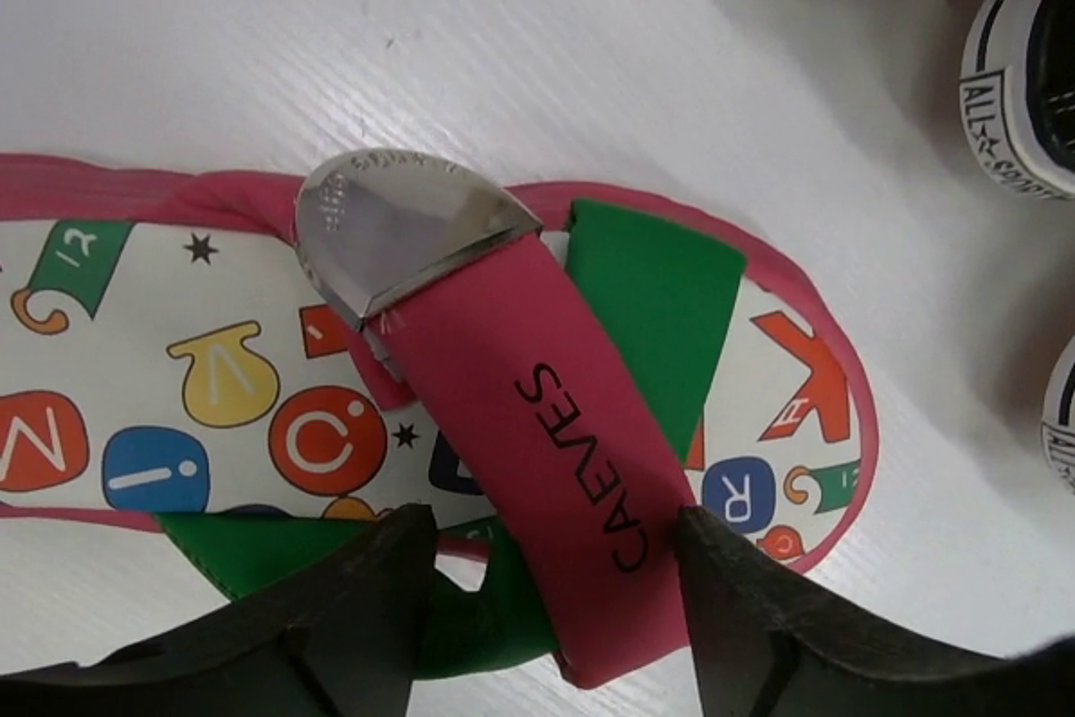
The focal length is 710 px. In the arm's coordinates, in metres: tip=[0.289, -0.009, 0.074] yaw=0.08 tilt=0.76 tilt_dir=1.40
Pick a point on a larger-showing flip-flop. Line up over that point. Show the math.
Larger-showing flip-flop: pixel (213, 323)
Spot straight below the gripper: (553, 519)
Offset right in the picture ≈ -0.070 m
Offset up in the picture ≈ 0.042 m
Picture right, in the arm's axes = (cos(yaw), sin(yaw)) = (cos(0.08), sin(0.08)) = (0.997, 0.080)
Picture up, in the arm's axes = (-sin(yaw), cos(yaw)) = (-0.080, 0.997)
Move = offset right × picture right + offset up × picture up = -0.070 × (0.997, 0.080) + 0.042 × (-0.080, 0.997) = (-0.073, 0.036) m
New position = tip + move = (0.289, -0.009) + (-0.073, 0.036) = (0.216, 0.027) m
Length of the move = √((-0.073)² + 0.036²) = 0.081 m
Already lined up (within 0.02 m)? 0.081 ≥ 0.02, so no
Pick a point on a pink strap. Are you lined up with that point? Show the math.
Pink strap: pixel (523, 379)
Spot straight below the gripper: (553, 519)
Offset right in the picture ≈ -0.008 m
Offset up in the picture ≈ 0.031 m
Picture right, in the arm's axes = (cos(yaw), sin(yaw)) = (cos(0.08), sin(0.08)) = (0.997, 0.080)
Picture up, in the arm's axes = (-sin(yaw), cos(yaw)) = (-0.080, 0.997)
Move = offset right × picture right + offset up × picture up = -0.008 × (0.997, 0.080) + 0.031 × (-0.080, 0.997) = (-0.010, 0.030) m
New position = tip + move = (0.289, -0.009) + (-0.010, 0.030) = (0.279, 0.021) m
Length of the move = √((-0.010)² + 0.030²) = 0.032 m
Lined up (within 0.02 m)? 0.032 ≥ 0.02, so no
